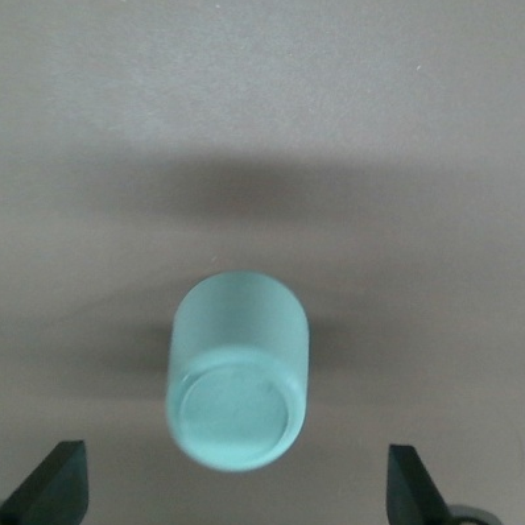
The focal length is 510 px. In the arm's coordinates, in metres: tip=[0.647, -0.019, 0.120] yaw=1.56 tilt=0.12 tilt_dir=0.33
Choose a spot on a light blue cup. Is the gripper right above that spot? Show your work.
Light blue cup: pixel (239, 342)
Spot straight below the gripper: (244, 395)
Offset right in the picture ≈ -0.001 m
Offset up in the picture ≈ 0.020 m
Picture right, in the arm's axes = (cos(yaw), sin(yaw)) = (cos(1.56), sin(1.56)) = (0.011, 1.000)
Picture up, in the arm's axes = (-sin(yaw), cos(yaw)) = (-1.000, 0.011)
Move = offset right · picture right + offset up · picture up = -0.001 · (0.011, 1.000) + 0.020 · (-1.000, 0.011) = (-0.020, -0.001) m
New position = tip + move = (0.647, -0.019) + (-0.020, -0.001) = (0.627, -0.020) m
Length of the move = √((-0.020)² + (-0.001)²) = 0.02002 m
Lined up (within 0.02 m)? 0.02002 ≥ 0.02, so no
